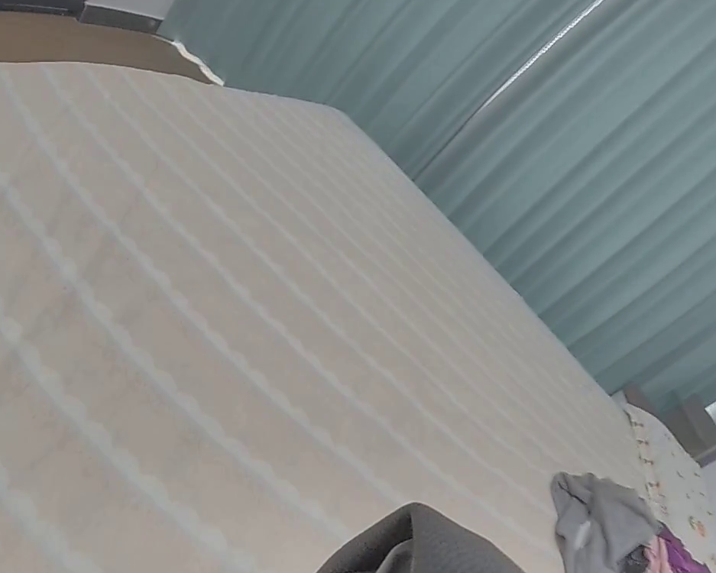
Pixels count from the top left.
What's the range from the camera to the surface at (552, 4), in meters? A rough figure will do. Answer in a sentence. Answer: Relative to the camera, the surface at (552, 4) sits at a depth of 1.2 m.
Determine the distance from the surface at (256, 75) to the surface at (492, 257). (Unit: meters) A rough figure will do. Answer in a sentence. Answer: The distance from the surface at (256, 75) to the surface at (492, 257) is 1.4 m.
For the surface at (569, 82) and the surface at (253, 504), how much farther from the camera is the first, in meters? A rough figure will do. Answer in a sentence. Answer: Along the depth axis, the surface at (569, 82) lies beyond the surface at (253, 504) by 1.0 m.
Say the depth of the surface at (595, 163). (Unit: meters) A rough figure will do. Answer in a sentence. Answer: The surface at (595, 163) appears at a camera distance of 1.3 m.
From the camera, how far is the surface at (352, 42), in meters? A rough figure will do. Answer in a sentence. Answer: Judging by eye, the surface at (352, 42) is 1.6 m from the camera.
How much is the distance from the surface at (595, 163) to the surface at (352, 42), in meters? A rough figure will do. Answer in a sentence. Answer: The distance from the surface at (595, 163) to the surface at (352, 42) is 1.1 m.
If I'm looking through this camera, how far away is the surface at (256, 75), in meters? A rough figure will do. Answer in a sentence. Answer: From where the picture was taken, the surface at (256, 75) is about 1.8 m away.
